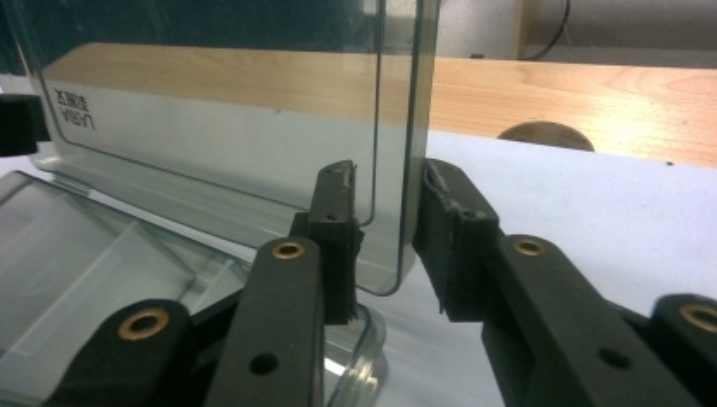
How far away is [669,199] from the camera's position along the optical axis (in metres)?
0.142

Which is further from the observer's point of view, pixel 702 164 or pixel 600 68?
pixel 600 68

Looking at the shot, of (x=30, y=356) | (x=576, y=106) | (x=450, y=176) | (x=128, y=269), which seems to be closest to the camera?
(x=450, y=176)

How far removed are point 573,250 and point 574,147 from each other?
8.4 cm

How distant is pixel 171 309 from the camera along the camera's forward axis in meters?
0.060

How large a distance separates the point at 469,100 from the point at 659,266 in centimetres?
14.6

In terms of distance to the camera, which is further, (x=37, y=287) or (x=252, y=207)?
(x=37, y=287)

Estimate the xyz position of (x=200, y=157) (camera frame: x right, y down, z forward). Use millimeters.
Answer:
(-58, -17, 137)

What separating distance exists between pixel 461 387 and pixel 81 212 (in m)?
0.169

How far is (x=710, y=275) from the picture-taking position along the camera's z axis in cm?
12.2

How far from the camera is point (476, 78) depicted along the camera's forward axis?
9.94 inches

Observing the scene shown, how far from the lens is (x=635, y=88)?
21.4cm

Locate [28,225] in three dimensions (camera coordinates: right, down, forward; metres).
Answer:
(-0.165, 0.011, 0.187)

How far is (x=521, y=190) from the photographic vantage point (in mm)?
161

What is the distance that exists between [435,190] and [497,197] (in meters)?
0.083

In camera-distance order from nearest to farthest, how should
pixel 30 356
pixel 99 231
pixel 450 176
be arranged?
pixel 450 176, pixel 30 356, pixel 99 231

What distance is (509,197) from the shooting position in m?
0.159

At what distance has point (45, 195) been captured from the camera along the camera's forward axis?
0.613 ft

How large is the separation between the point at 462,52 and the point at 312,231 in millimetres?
1669

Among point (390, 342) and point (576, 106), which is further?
point (576, 106)

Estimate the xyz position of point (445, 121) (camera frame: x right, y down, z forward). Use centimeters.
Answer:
(5.4, -5.1, 23.2)

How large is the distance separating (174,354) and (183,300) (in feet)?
0.389

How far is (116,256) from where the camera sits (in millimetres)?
133
